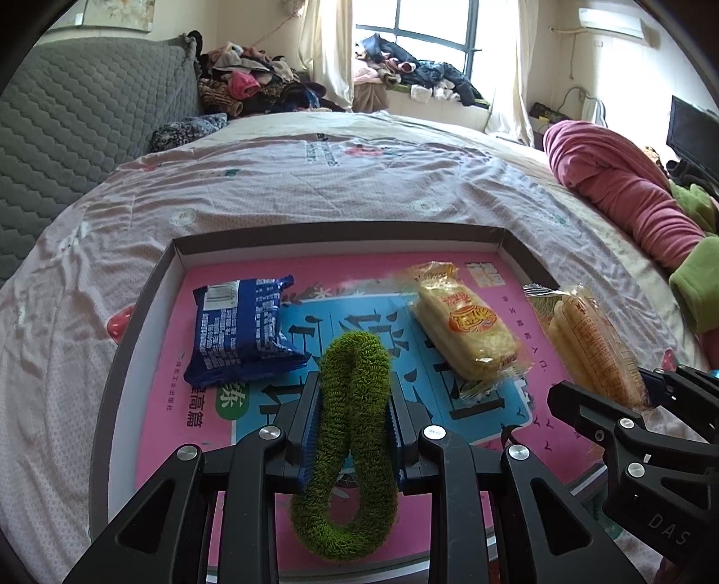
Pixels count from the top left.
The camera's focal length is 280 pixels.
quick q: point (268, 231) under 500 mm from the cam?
yes
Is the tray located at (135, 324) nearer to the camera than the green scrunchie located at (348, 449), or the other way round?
green scrunchie
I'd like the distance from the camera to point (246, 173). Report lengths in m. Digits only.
0.347
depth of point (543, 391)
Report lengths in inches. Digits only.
5.8
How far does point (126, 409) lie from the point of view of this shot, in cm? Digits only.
10.6
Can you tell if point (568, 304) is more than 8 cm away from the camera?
yes
